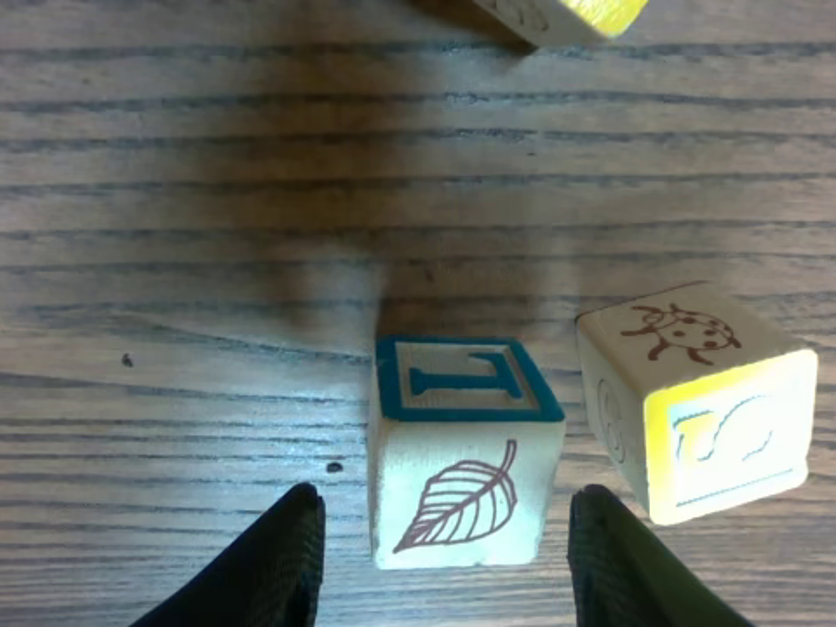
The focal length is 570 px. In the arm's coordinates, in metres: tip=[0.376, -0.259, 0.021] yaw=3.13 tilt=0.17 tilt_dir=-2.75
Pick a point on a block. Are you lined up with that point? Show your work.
Block: at (465, 427)
Spot straight below the gripper: (437, 515)
Gap right in the picture ≈ 0.003 m
Gap up in the picture ≈ 0.020 m
Picture right, in the arm's axes = (cos(yaw), sin(yaw)) = (cos(3.13), sin(3.13)) = (-1.000, 0.012)
Picture up, in the arm's axes = (-sin(yaw), cos(yaw)) = (-0.012, -1.000)
Move = gap right × picture right + gap up × picture up = 0.003 × (-1.000, 0.012) + 0.020 × (-0.012, -1.000) = (-0.003, -0.020) m
Goal = tip + move = (0.376, -0.259) + (-0.003, -0.020) = (0.373, -0.279) m
Distance to move = √((-0.003)² + (-0.020)²) = 0.02022 m
Lined up (within 0.02 m)? 0.02022 ≥ 0.02, so no
